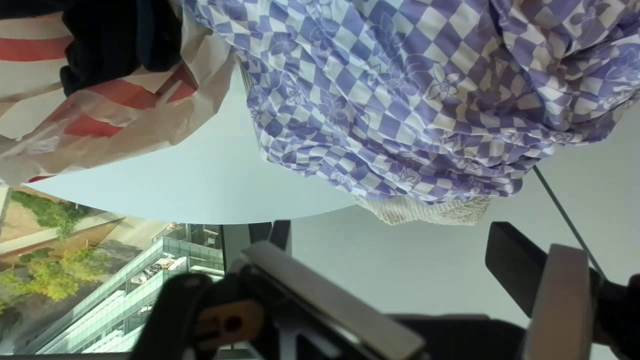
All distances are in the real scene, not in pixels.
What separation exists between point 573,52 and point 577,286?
0.212m

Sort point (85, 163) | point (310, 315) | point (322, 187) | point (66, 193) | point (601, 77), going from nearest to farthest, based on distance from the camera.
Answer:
point (310, 315) < point (601, 77) < point (85, 163) < point (66, 193) < point (322, 187)

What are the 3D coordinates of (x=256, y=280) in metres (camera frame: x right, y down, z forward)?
(-0.019, 0.029, 0.107)

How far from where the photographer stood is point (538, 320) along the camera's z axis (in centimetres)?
8.5

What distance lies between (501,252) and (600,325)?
0.067m

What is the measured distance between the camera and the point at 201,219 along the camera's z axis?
2.645 ft

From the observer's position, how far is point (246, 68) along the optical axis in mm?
343

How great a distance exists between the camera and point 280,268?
0.111 meters

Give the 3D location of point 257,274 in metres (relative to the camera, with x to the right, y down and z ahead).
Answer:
(-0.019, 0.028, 0.109)

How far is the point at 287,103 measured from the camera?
0.328 m

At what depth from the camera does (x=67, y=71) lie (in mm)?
361

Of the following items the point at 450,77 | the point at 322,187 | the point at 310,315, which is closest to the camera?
the point at 310,315

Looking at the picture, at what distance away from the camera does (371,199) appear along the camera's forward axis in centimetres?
40.6

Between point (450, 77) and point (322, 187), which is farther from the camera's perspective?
point (322, 187)

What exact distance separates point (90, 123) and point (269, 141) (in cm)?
15.2

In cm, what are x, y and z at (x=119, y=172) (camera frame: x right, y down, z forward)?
(-33.6, -1.6, 60.9)

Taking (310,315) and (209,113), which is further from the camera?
(209,113)

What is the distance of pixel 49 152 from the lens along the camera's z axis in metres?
0.286

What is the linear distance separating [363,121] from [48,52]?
0.345m

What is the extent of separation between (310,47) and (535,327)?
22.9 cm

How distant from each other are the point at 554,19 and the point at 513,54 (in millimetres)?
29

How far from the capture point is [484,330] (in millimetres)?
90

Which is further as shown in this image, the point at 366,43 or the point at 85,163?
the point at 85,163
